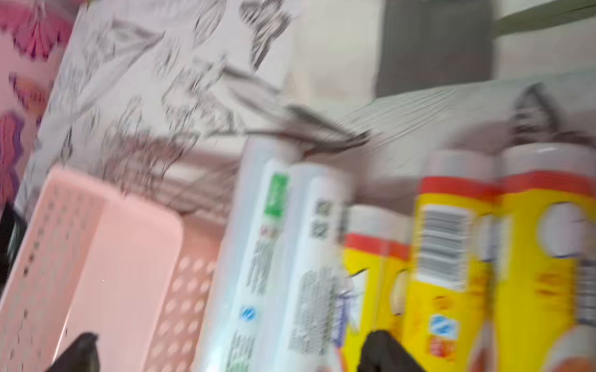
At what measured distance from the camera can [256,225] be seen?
0.921 feet

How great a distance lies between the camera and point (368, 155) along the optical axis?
28.9 cm

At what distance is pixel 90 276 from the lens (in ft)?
1.384

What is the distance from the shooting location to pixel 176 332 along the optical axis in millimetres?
296

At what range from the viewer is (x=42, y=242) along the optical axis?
38.9 cm

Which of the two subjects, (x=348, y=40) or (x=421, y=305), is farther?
(x=348, y=40)

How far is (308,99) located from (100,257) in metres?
0.309

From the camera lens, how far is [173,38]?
0.464 meters

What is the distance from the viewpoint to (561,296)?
191mm

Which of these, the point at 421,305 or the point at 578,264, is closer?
the point at 578,264

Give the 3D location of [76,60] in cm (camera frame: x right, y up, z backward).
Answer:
(-41.9, 22.1, -61.1)

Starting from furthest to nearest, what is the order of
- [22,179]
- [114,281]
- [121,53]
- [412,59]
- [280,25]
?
[22,179] > [121,53] > [114,281] > [280,25] > [412,59]

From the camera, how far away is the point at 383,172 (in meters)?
0.282

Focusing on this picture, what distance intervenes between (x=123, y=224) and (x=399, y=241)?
12.61 inches

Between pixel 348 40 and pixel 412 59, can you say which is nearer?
pixel 412 59

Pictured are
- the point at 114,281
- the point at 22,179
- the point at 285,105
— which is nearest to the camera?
the point at 285,105

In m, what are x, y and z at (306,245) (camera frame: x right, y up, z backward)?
(0.003, -0.036, -0.251)

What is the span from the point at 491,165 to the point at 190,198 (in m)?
0.264

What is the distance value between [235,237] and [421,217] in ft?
0.436

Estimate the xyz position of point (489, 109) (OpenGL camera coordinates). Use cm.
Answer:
(11.9, 4.7, -25.6)

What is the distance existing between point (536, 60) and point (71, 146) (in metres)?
0.588

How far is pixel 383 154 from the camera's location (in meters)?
0.284

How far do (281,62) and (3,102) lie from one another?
2.082 feet
